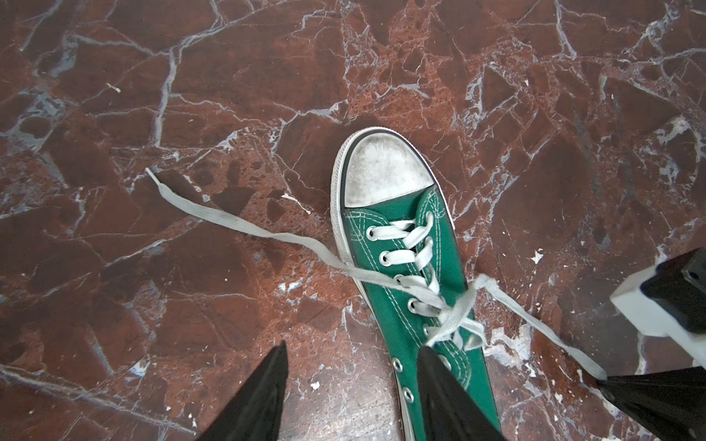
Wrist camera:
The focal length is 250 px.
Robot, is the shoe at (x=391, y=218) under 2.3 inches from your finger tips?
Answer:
No
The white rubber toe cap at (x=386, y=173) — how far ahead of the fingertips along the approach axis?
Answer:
~10.8 centimeters
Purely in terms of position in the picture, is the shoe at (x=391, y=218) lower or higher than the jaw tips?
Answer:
Higher
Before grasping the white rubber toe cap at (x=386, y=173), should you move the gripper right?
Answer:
Yes
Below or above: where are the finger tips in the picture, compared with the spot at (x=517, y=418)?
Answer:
Above
